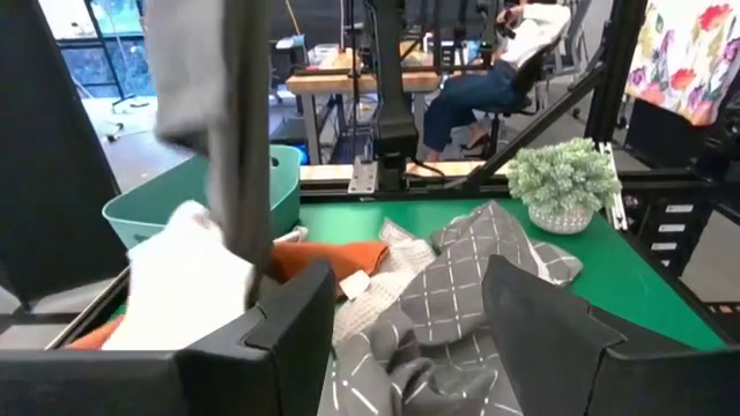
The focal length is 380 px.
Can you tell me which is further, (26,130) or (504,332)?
(26,130)

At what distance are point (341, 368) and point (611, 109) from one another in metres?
0.62

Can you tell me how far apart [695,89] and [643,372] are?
2.95 metres

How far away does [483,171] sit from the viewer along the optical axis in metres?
0.69

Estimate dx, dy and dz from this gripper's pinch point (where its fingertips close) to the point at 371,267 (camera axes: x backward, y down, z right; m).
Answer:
(-0.380, 0.054, -0.013)

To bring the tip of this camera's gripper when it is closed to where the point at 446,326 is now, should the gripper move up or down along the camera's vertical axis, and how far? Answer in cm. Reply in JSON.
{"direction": "down", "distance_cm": 9.6}

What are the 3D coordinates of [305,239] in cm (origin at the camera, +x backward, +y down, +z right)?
(-61.1, 4.6, -11.0)

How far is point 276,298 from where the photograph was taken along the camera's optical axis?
0.08 meters

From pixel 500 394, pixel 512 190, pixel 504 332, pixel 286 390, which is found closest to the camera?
pixel 286 390

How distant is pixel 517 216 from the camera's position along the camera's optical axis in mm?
635

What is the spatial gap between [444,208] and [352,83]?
139.0 cm

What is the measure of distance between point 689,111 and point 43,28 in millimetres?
3275

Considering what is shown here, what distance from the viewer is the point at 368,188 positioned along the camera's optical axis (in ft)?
2.36

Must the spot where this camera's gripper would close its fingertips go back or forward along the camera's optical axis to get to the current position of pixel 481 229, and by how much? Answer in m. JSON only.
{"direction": "forward", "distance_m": 0.347}

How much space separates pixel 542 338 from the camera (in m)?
0.07

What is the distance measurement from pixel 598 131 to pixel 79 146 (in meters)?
1.88

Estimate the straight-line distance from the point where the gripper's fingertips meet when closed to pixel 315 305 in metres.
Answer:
0.04

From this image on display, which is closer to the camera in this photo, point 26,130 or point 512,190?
point 512,190

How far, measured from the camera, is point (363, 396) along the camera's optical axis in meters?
0.21

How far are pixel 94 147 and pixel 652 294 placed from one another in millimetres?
1959

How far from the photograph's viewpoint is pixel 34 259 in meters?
1.70

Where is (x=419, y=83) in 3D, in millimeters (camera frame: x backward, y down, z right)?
(-1810, -618, 220)

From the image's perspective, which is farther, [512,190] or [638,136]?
[638,136]

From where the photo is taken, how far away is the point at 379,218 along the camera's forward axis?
65.9 centimetres

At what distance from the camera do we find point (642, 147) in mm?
2843

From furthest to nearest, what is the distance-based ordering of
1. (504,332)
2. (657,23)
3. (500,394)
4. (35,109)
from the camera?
(657,23)
(35,109)
(500,394)
(504,332)

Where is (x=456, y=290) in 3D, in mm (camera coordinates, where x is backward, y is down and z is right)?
(-397, 84, 87)
